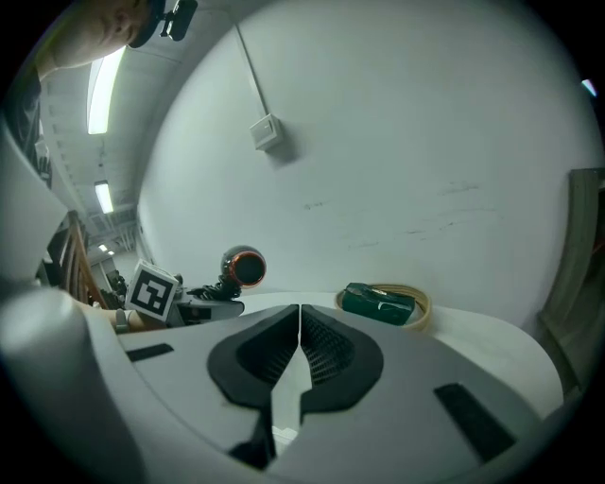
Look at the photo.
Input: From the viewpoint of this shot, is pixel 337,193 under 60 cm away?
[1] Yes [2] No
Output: [1]
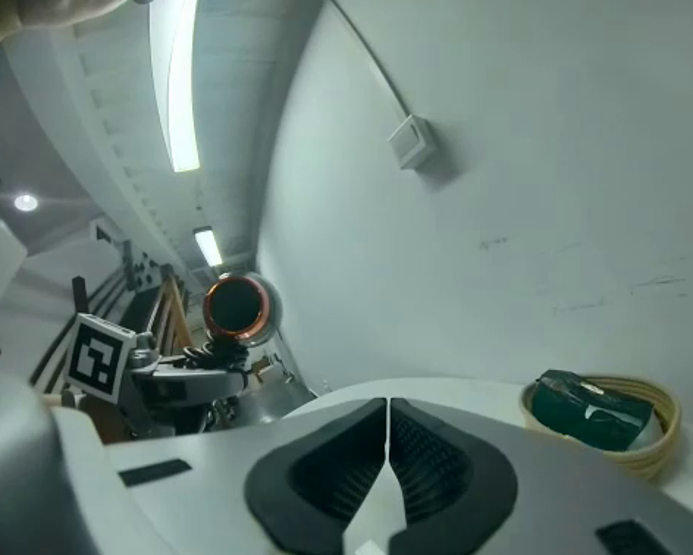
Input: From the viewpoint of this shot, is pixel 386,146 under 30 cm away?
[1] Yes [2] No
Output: [2]
